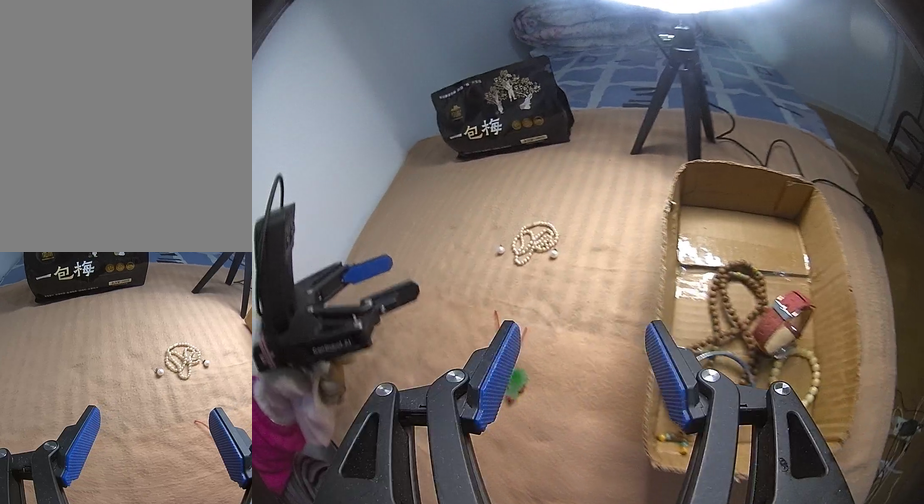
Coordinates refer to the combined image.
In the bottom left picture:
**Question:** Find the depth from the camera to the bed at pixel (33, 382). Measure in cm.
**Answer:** That's 23.6cm.

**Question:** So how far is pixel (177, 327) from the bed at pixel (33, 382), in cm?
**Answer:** Approximately 23.9cm.

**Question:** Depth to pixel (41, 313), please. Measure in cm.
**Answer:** It's 30.8cm away.

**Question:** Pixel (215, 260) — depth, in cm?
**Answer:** Its depth is about 46.5cm.

